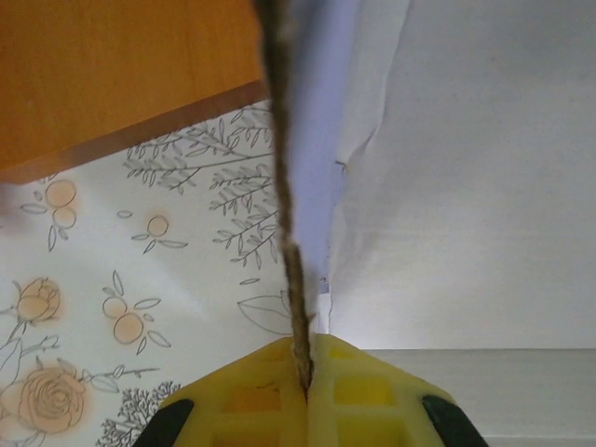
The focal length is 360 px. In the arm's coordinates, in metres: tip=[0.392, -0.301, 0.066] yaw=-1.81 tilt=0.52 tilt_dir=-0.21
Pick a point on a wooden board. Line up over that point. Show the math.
Wooden board: pixel (102, 76)
Going straight down, the gripper lands at: (309, 321)
Error right in the picture ≈ -0.072 m
Error up in the picture ≈ 0.090 m
Picture right, in the arm's axes = (cos(yaw), sin(yaw)) = (cos(-1.81), sin(-1.81)) = (-0.237, -0.972)
Picture up, in the arm's axes = (-sin(yaw), cos(yaw)) = (0.972, -0.237)
Move = error right · picture right + error up · picture up = -0.072 · (-0.237, -0.972) + 0.090 · (0.972, -0.237) = (0.105, 0.049) m
New position = tip + move = (0.392, -0.301) + (0.105, 0.049) = (0.497, -0.252) m
Length of the move = √(0.105² + 0.049²) = 0.116 m
Lined up already (within 0.02 m)? 0.116 ≥ 0.02, so no
